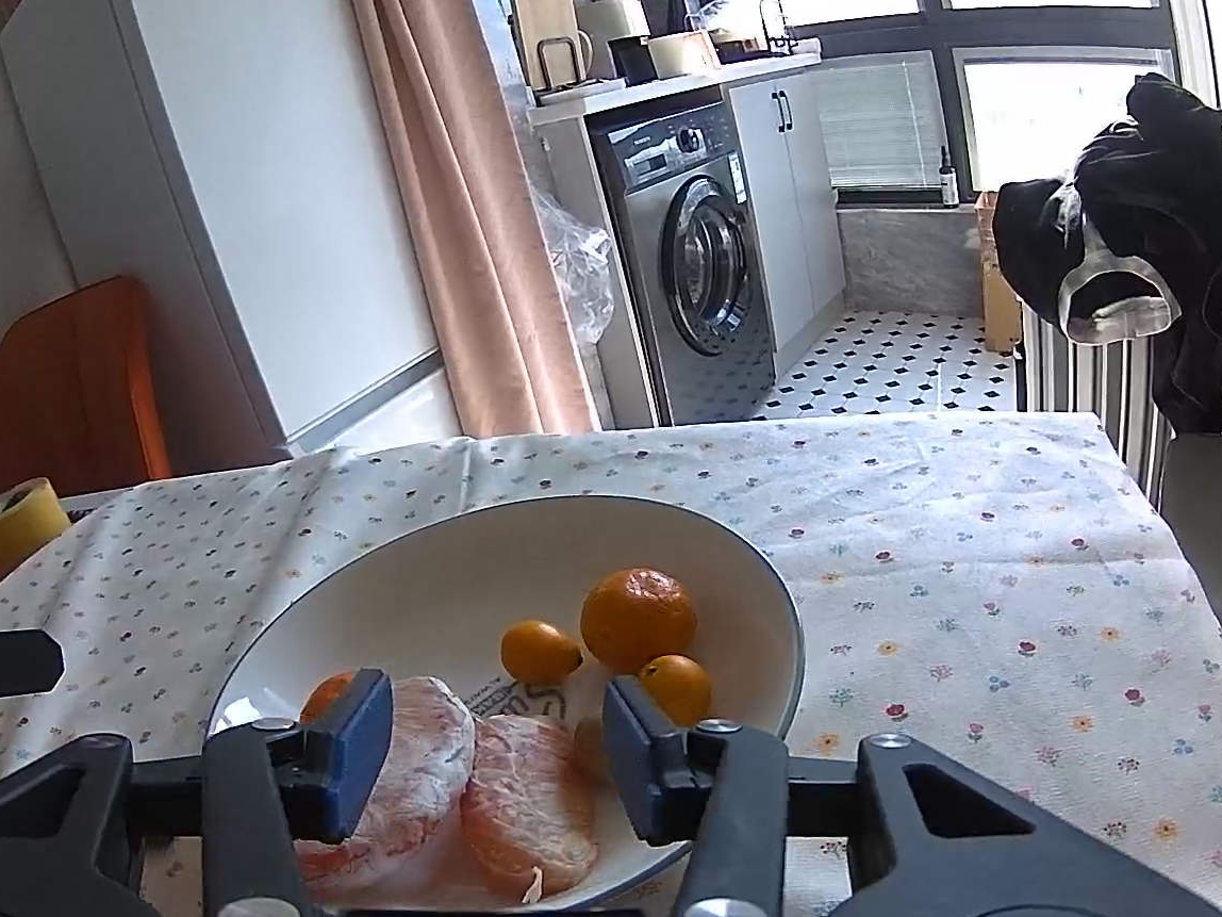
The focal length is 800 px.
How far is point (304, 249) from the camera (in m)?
1.07
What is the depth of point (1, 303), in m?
1.21
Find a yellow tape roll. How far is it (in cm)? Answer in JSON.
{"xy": [23, 519], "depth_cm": 54.7}
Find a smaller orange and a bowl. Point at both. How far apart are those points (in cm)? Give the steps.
Smaller orange: at (538, 653), depth: about 28.2 cm
Bowl: at (431, 601), depth: about 33.1 cm
Difference across the image: about 4.4 cm
Depth difference = 33.1 - 28.2 = 4.9 cm
Total distance = sqrt(difference across the image^2 + depth difference^2) = sqrt(4.4^2 + 4.9^2) = 6.6 cm
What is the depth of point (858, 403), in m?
1.95
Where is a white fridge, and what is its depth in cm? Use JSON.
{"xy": [183, 62], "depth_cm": 87.5}
